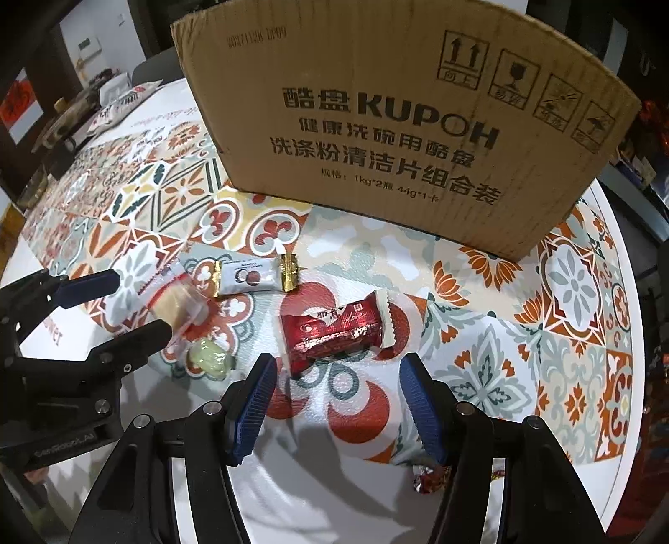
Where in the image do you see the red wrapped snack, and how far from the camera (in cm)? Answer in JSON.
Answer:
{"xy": [335, 331], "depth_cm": 12.5}

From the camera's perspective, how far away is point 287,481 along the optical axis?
0.109 meters

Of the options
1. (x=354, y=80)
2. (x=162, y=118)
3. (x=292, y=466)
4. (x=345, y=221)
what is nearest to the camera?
(x=354, y=80)

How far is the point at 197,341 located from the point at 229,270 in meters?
0.048

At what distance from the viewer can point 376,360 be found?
5.34 inches

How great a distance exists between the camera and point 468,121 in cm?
8.2

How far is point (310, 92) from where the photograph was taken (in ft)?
0.309

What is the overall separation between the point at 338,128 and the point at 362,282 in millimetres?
89

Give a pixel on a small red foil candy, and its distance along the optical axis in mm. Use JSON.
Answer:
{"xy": [431, 490], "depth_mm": 95}

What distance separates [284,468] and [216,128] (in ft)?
0.671

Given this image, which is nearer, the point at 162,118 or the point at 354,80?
the point at 354,80

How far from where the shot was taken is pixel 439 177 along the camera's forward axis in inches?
4.67

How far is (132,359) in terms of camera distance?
0.091m

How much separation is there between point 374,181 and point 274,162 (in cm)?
6.5

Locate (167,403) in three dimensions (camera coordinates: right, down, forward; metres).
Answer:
(-0.109, 0.073, 0.126)

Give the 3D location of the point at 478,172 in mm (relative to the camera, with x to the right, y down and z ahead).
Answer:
(69, -57, 105)

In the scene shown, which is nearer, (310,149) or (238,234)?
(310,149)

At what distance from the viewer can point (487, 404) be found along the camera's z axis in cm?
12.1

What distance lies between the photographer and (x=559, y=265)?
0.156 m

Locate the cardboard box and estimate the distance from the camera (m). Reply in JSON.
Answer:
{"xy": [397, 138], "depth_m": 0.106}
